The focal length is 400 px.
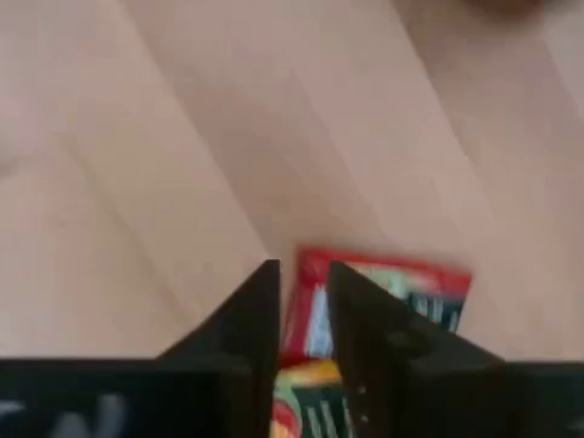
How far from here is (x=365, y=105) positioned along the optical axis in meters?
0.165

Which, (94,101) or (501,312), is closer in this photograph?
(94,101)

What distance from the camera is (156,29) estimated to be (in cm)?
15.5

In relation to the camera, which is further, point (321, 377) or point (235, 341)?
point (321, 377)

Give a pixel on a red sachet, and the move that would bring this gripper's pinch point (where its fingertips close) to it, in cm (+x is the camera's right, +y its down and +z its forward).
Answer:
(417, 282), offset (5.1, 1.0, 6.7)

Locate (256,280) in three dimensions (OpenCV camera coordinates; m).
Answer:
(-0.008, 0.014, 0.091)

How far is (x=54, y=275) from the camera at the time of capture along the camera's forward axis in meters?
0.170

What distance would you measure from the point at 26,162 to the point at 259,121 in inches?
3.98

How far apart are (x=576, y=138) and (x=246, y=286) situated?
0.529 ft

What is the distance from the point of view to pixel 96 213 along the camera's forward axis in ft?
0.546

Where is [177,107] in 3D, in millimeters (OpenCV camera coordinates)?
(-48, -46, 161)

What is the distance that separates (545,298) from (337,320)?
0.138m

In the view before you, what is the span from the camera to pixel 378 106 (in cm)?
16.5

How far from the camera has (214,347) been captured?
62mm

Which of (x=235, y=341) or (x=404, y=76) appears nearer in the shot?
(x=235, y=341)

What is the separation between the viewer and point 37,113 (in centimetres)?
15.8

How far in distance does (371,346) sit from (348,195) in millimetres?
106

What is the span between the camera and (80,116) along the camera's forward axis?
0.522 ft
